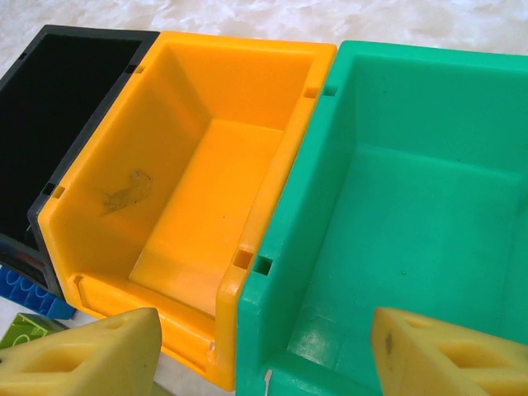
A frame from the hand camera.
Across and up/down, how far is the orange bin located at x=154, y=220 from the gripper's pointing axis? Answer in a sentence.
Go 8.0 cm left and 4.4 cm down.
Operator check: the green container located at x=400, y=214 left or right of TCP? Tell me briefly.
Confirmed: right.
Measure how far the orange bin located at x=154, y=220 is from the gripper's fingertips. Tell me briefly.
16.7 cm from the fingertips.
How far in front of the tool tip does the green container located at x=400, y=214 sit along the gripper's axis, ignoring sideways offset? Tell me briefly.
Approx. 10.7 cm.
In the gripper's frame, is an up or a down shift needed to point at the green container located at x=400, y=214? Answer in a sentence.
You'd move down.
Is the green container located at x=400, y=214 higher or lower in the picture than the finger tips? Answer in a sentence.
In the picture, the green container located at x=400, y=214 appears higher than the finger tips.
